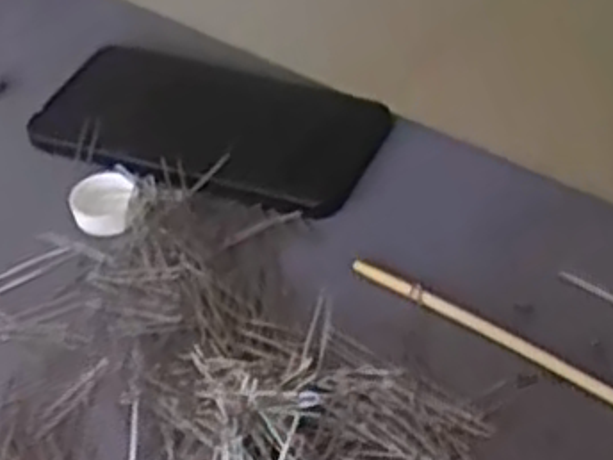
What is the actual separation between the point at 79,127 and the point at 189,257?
0.11 m

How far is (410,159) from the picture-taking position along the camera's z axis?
0.51 meters

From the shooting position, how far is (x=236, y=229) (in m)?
0.51

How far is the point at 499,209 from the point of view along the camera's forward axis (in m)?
0.49

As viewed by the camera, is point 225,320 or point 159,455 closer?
point 159,455

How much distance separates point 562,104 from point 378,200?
5.872 ft

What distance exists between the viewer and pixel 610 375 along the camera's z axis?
1.371 ft

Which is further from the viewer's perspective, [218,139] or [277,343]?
[218,139]

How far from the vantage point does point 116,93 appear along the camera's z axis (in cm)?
55.8

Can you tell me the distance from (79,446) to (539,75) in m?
1.91

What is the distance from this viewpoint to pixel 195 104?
0.54m

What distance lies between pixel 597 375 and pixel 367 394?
0.09m

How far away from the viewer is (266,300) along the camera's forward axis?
464mm

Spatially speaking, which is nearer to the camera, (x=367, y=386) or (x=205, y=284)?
(x=367, y=386)

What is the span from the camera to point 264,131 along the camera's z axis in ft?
1.70

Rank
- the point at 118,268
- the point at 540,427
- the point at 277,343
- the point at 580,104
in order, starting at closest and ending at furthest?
the point at 540,427
the point at 277,343
the point at 118,268
the point at 580,104

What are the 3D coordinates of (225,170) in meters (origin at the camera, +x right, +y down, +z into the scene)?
(-0.036, -0.027, 0.514)

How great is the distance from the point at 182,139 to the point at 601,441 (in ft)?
0.79

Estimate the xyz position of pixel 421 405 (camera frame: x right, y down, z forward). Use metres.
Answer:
(0.043, 0.066, 0.411)

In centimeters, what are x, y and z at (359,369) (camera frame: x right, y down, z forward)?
(2.0, 5.4, 43.0)

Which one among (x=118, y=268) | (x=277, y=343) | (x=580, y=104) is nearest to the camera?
(x=277, y=343)

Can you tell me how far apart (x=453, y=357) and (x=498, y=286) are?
4.2 cm

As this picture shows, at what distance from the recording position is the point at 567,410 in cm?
40.6
